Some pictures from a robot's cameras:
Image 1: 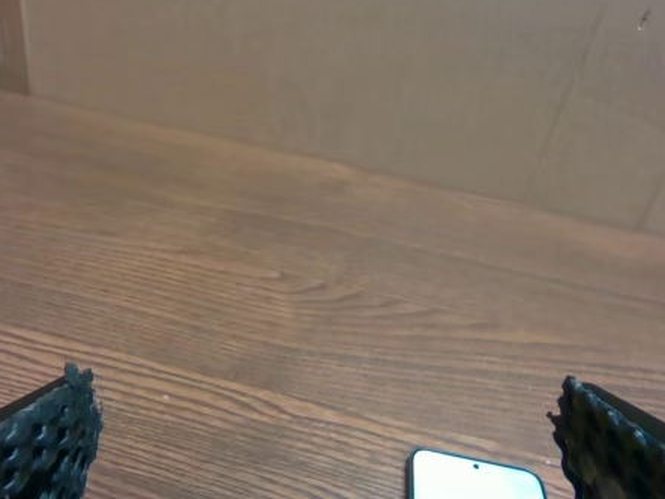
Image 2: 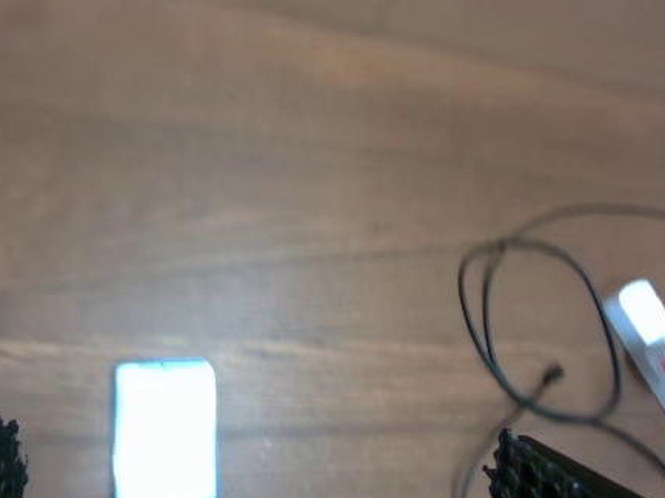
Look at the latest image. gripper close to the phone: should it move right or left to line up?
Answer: Left.
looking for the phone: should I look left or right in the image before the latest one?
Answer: Right.
